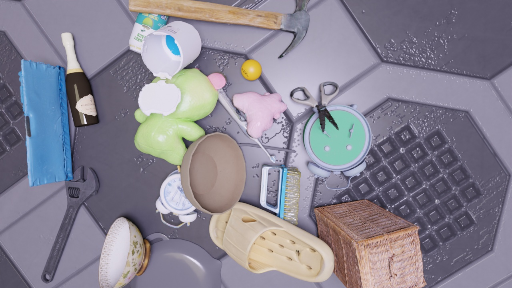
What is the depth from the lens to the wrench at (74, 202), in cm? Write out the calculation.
Edges: (95, 172), (41, 277)
Physical size parallel to the image plane: about 24.8 cm
Size in pixels = sqrt((95 - 41)^2 + (277 - 172)^2) = 118 px
Focal length: about 370 px
Distance = focal length * physical size / size in pixels = 370 * 24.8 / 118 = 77.8 cm
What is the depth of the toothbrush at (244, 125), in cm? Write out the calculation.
Edges: (217, 89), (273, 162)
Physical size parallel to the image plane: about 18.1 cm
Size in pixels = sqrt((273 - 217)^2 + (162 - 89)^2) = 92 px
Distance = focal length * physical size / size in pixels = 370 * 18.1 / 92 = 72.8 cm
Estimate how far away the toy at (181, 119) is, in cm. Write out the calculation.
Edges: (179, 71), (179, 165)
Physical size parallel to the image plane: about 17.9 cm
Size in pixels = 165 - 71 = 94 px
Distance = focal length * physical size / size in pixels = 370 * 17.9 / 94 = 70.5 cm
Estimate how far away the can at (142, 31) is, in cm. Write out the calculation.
Edges: (154, 13), (139, 53)
Physical size parallel to the image plane: about 8.1 cm
Size in pixels = sqrt((154 - 139)^2 + (53 - 13)^2) = 43 px
Distance = focal length * physical size / size in pixels = 370 * 8.1 / 43 = 69.7 cm
